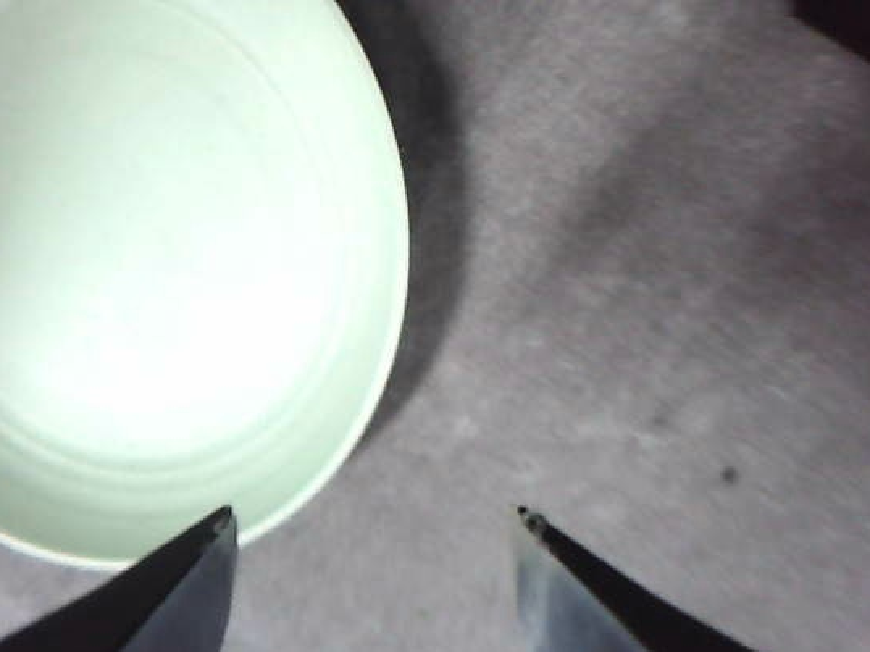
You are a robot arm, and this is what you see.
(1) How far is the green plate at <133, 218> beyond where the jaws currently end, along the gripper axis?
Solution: Around 116 mm
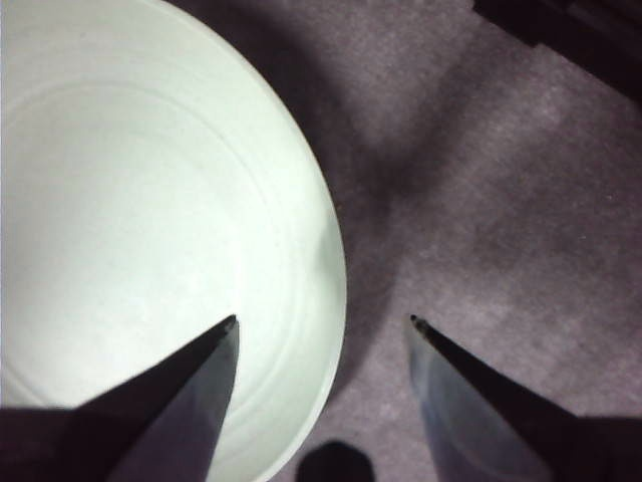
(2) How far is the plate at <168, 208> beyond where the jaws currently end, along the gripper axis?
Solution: Around 57 mm
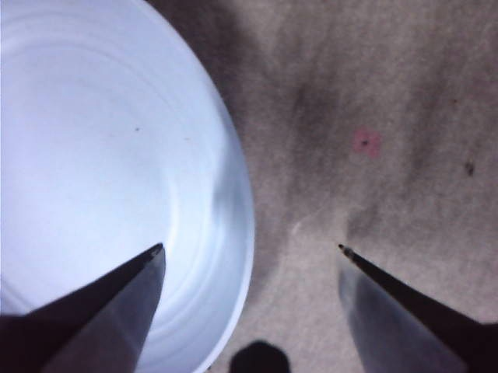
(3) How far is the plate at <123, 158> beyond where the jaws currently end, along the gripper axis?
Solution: Around 50 mm
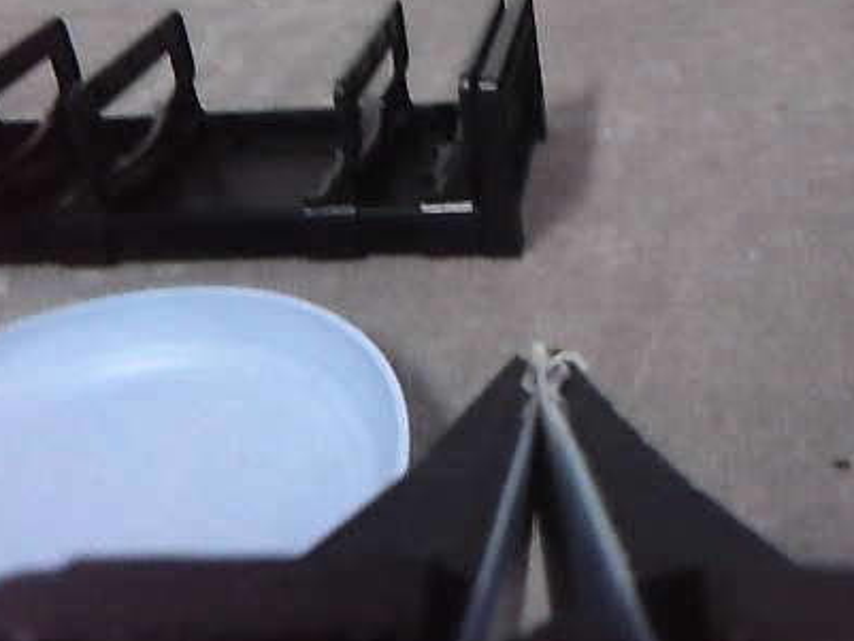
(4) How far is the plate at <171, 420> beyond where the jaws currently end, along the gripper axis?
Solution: Around 168 mm
